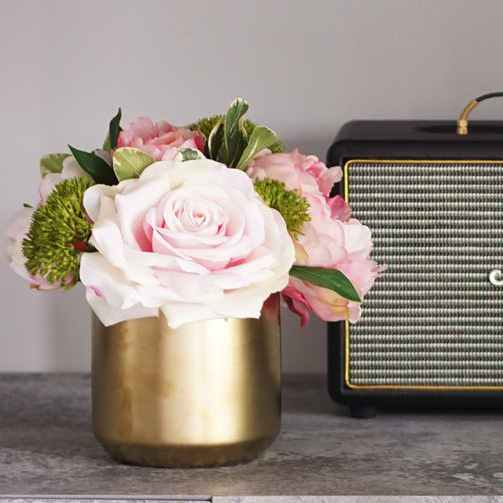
The estimated depth of the flower arrangement @ [193, 225] from the camera is 0.895 metres.
The estimated depth of the gold vase @ [186, 390] from the camera is 0.949 metres.
The green chrysanthemum @ [59, 234] sits 0.920 metres from the camera.
The green leaf @ [327, 280] is at a depth of 0.949 metres.
From the viewpoint of this photo, the pink rose @ [184, 245] is 0.891 metres away.
By my estimate, the surface at [234, 310] is 0.897 metres from the camera.
